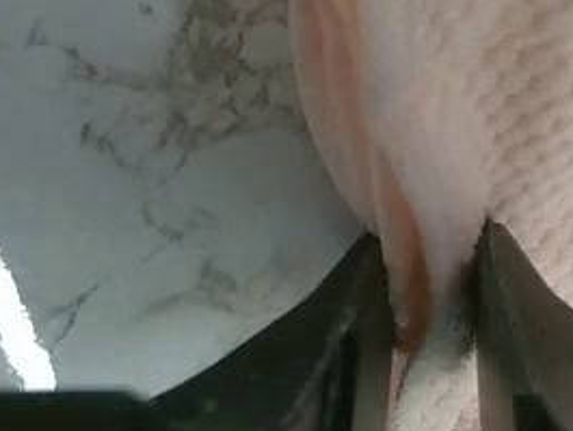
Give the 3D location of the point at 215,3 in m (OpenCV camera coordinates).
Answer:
(-0.009, -0.027, 0.110)

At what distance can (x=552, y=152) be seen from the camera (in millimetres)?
130

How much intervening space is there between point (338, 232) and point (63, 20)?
0.196 ft

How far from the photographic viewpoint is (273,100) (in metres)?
0.124

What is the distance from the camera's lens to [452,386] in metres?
0.147

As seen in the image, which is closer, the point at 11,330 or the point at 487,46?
the point at 487,46

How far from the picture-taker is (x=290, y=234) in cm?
14.3

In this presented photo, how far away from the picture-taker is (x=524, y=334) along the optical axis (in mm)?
92

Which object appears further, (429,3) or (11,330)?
(11,330)

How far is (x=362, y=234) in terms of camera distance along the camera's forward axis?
5.73 inches

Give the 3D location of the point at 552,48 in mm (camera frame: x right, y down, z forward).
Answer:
(38, -24, 116)

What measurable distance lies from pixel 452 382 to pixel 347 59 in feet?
0.212

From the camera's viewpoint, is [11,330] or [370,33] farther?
[11,330]

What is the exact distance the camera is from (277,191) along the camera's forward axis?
13.6 centimetres

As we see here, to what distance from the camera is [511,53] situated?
0.381 ft

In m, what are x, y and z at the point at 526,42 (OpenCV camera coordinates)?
(0.034, -0.024, 0.115)

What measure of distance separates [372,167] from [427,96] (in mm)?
12

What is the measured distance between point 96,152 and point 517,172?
0.063 meters

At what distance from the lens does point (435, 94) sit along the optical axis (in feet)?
0.380

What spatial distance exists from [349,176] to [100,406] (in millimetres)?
92
